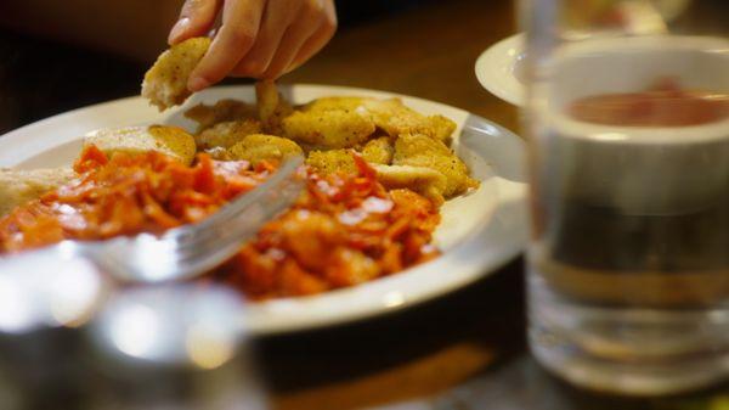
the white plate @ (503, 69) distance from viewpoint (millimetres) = 787
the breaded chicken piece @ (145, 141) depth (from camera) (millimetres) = 775
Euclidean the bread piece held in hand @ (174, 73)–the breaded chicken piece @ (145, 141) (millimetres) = 49
